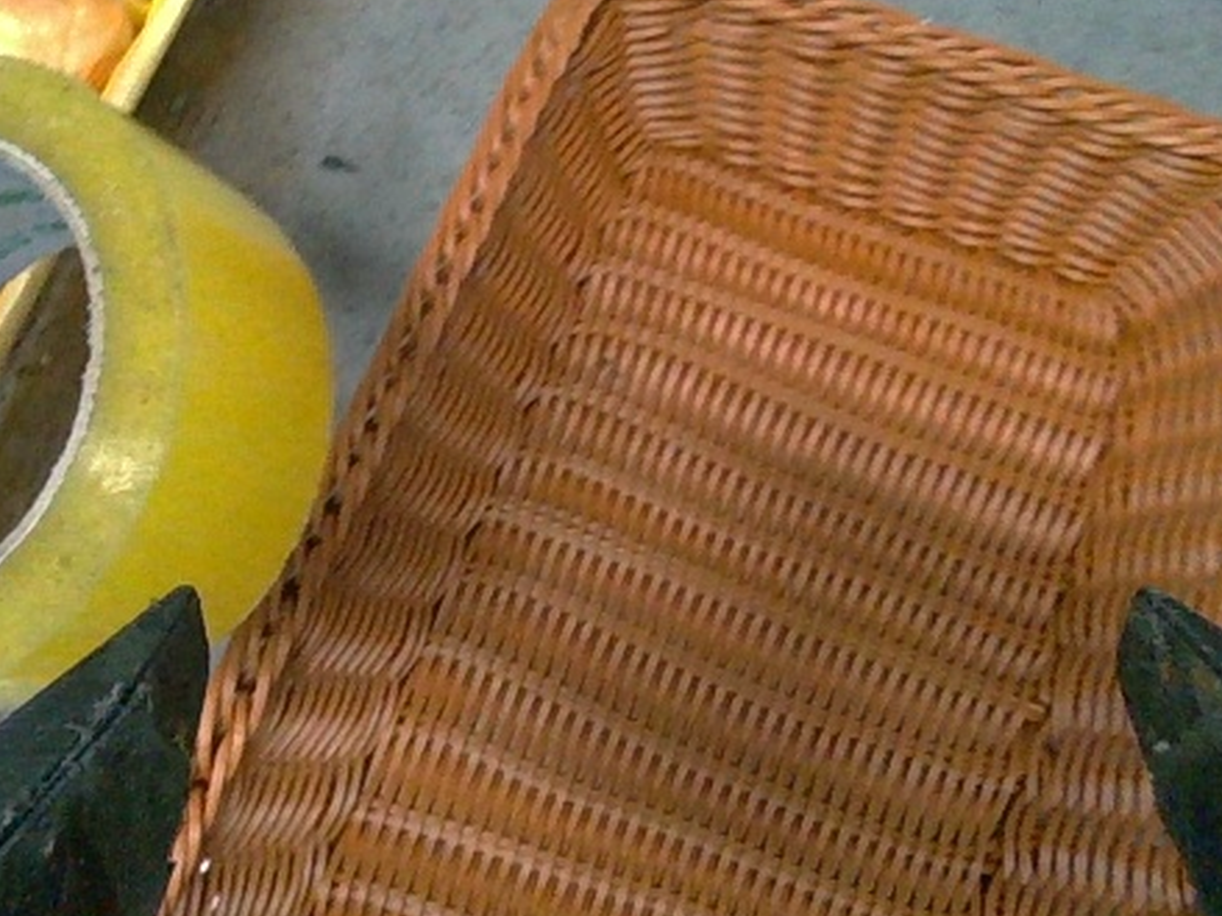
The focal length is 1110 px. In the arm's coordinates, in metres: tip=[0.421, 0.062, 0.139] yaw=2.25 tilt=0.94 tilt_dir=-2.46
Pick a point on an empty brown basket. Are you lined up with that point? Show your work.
Empty brown basket: pixel (772, 469)
Going straight down, the gripper lands at: (570, 776)
Error right in the picture ~ 0.061 m
Error up in the picture ~ 0.088 m
Picture right, in the arm's axes = (cos(yaw), sin(yaw)) = (cos(2.25), sin(2.25)) = (-0.628, 0.778)
Picture up, in the arm's axes = (-sin(yaw), cos(yaw)) = (-0.778, -0.628)
Move = error right * picture right + error up * picture up = 0.061 * (-0.628, 0.778) + 0.088 * (-0.778, -0.628) = (-0.107, -0.008) m
Target = tip + move = (0.421, 0.062) + (-0.107, -0.008) = (0.314, 0.054) m
Length of the move = sqrt((-0.107)**2 + (-0.008)**2) = 0.107 m
Lined up (within 0.02 m)? 0.107 >= 0.02, so no
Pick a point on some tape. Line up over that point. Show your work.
Tape: pixel (187, 385)
Going straight down, the gripper lands at: (570, 776)
Error right in the picture ~ -0.064 m
Error up in the picture ~ 0.045 m
Picture right, in the arm's axes = (cos(yaw), sin(yaw)) = (cos(2.25), sin(2.25)) = (-0.628, 0.778)
Picture up, in the arm's axes = (-sin(yaw), cos(yaw)) = (-0.778, -0.628)
Move = error right * picture right + error up * picture up = -0.064 * (-0.628, 0.778) + 0.045 * (-0.778, -0.628) = (0.005, -0.078) m
Target = tip + move = (0.421, 0.062) + (0.005, -0.078) = (0.426, -0.016) m
Length of the move = sqrt(0.005**2 + (-0.078)**2) = 0.078 m
Already lined up (within 0.02 m)? 0.078 >= 0.02, so no
